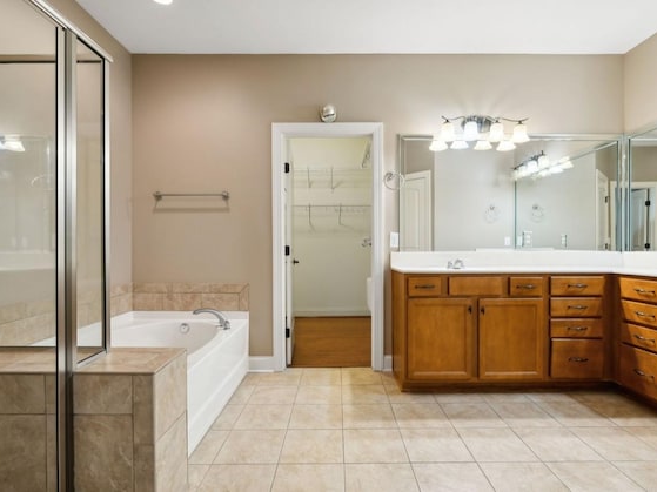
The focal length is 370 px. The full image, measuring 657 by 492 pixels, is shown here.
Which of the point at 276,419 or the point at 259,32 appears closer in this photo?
the point at 276,419

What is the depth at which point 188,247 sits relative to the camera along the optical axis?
3052 mm

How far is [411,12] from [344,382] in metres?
2.64

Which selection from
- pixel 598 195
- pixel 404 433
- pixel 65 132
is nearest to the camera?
pixel 65 132

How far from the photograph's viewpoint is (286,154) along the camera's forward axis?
10.3 feet

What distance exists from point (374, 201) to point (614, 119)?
81.9 inches

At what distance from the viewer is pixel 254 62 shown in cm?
302

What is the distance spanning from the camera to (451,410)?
233 centimetres

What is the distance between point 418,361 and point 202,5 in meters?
2.74

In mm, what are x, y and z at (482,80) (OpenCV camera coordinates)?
(1254, -1348, 3005)

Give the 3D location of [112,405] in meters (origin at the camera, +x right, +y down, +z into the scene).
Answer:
(-0.72, 0.53, 1.25)

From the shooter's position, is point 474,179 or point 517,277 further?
point 474,179

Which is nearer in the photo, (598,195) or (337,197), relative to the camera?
(598,195)

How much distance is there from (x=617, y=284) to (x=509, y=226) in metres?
0.82

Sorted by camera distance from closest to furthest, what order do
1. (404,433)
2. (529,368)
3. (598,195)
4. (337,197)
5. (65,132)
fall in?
1. (65,132)
2. (404,433)
3. (529,368)
4. (598,195)
5. (337,197)

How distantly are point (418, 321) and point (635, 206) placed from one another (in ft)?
6.44

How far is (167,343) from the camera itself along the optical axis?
9.55 feet

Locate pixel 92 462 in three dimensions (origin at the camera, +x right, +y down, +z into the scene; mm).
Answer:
(-784, 718, 1251)

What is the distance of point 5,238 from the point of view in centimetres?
168

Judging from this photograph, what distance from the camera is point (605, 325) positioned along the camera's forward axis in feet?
8.28

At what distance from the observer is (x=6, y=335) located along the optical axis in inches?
61.8

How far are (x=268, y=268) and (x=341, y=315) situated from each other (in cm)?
253

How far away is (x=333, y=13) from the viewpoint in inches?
97.6
